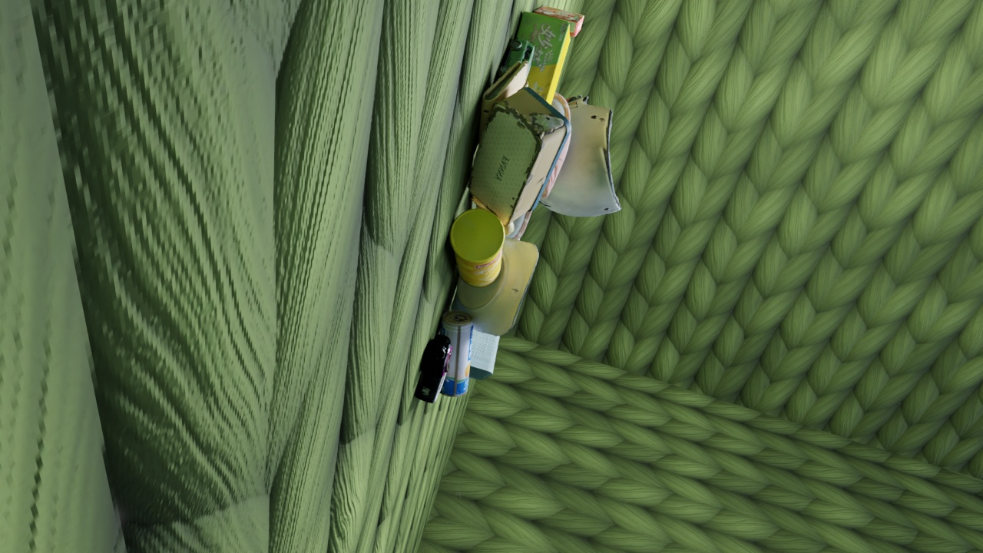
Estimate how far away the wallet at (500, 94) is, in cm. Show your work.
Opposite edges: (529, 64), (479, 123)
Real span across the line of sight ≈ 9.9 cm
Span in the image = √((529 - 479)² + (123 - 64)²) = 77 px
Focal length ≈ 700 px
Depth = focal length × real span / span in the image = 700 × 9.9 / 77 = 90.0 cm
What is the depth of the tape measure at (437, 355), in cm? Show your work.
Opposite edges: (440, 334), (432, 376)
Real span across the line of sight ≈ 6.4 cm
Span in the image = √((440 - 432)² + (376 - 334)²) = 43 px
Depth = focal length × real span / span in the image = 700 × 6.4 / 43 = 104.2 cm
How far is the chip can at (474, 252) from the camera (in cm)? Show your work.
Opposite edges: (477, 208), (477, 287)
Real span across the line of sight ≈ 11.3 cm
Span in the image = 287 - 208 = 79 px
Depth = focal length × real span / span in the image = 700 × 11.3 / 79 = 100.1 cm
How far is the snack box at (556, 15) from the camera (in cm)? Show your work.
Opposite edges: (535, 8), (577, 35)
Real span across the line of sight ≈ 8.3 cm
Span in the image = √((577 - 535)² + (35 - 8)²) = 50 px
Depth = focal length × real span / span in the image = 700 × 8.3 / 50 = 116.2 cm
